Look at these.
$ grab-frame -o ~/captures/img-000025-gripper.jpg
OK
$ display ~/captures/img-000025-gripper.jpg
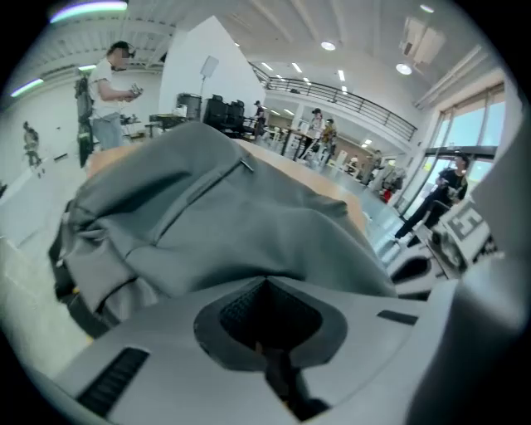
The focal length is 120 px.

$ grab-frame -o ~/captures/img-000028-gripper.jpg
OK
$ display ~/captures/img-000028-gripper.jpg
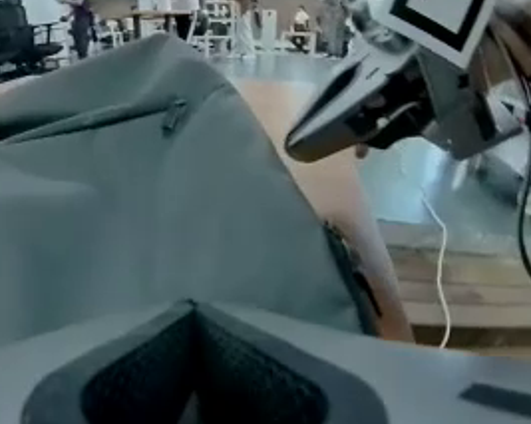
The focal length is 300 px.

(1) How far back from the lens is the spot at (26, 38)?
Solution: 2.37 meters
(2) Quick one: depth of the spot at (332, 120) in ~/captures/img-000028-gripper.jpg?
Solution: 0.24 meters
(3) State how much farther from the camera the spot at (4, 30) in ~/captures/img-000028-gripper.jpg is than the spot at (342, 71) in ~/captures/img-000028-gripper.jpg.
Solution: 1.86 meters
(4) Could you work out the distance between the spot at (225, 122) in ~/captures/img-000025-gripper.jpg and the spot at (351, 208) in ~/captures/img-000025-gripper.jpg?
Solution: 3.86 meters
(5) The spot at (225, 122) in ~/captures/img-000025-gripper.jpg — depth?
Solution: 2.98 meters
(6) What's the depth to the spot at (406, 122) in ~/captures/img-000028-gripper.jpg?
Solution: 0.25 meters
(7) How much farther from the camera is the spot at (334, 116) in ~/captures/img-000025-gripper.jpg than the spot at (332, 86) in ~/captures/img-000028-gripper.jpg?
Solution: 3.97 meters
